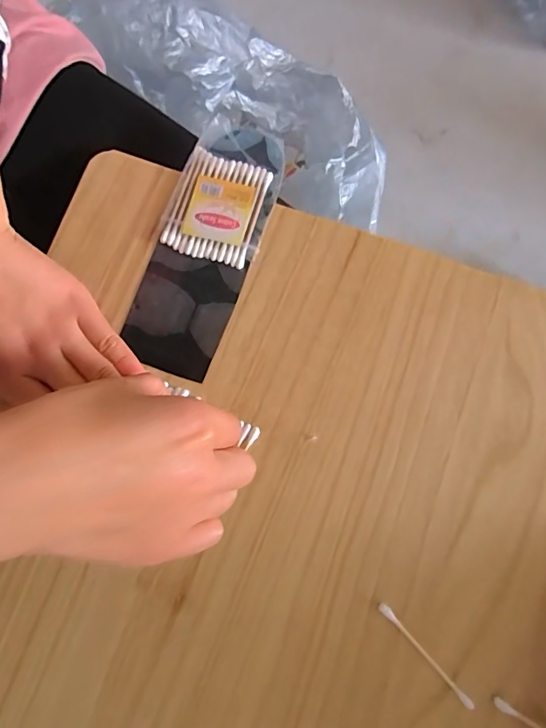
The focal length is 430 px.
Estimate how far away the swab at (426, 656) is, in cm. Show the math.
Edges: (379, 604), (474, 709)
True span ≈ 7.9 cm
Span in pixels = √((474 - 379)² + (709 - 604)²) = 142 px
Distance = focal length · true span / span in pixels = 430 · 7.9 / 142 = 23.9 cm
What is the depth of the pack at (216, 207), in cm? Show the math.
Edges: (230, 160), (198, 258)
True span ≈ 6.9 cm
Span in pixels = √((230 - 198)² + (258 - 160)²) = 103 px
Distance = focal length · true span / span in pixels = 430 · 6.9 / 103 = 28.8 cm
